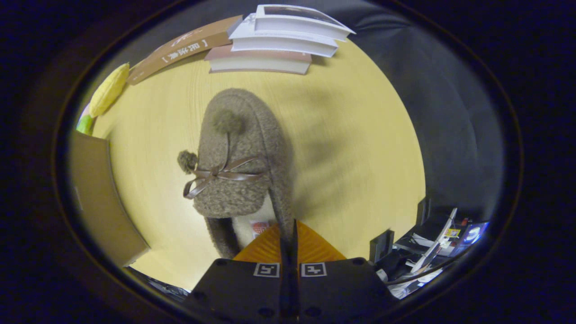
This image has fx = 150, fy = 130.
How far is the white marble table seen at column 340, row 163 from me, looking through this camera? Can't see any white marble table.
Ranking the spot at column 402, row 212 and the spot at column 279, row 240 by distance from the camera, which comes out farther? The spot at column 402, row 212.
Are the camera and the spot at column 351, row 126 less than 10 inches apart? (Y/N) Y.
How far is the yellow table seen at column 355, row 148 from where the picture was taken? 8.4 inches.
